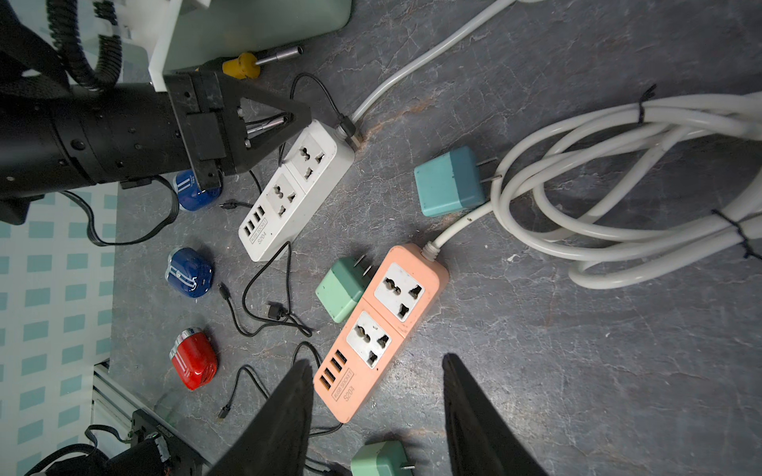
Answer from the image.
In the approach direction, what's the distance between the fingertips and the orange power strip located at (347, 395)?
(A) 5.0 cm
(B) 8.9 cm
B
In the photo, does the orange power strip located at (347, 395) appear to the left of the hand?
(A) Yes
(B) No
A
